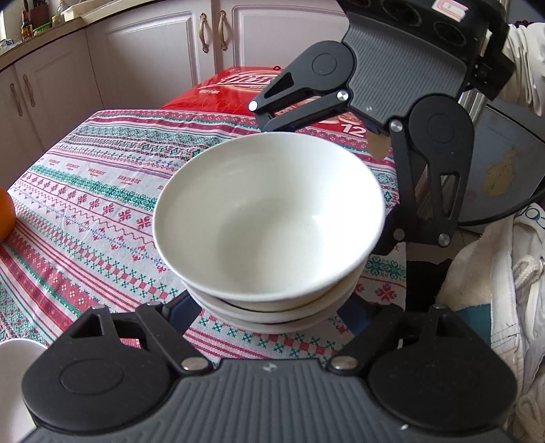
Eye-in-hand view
The scene depth at the red box at <231, 91> is 0.470 meters.
Between the red box at <231, 91> and the desk at <85, 204>, the distance is 0.368 meters.
The range from the camera to the desk at <85, 204> is 0.248 meters.
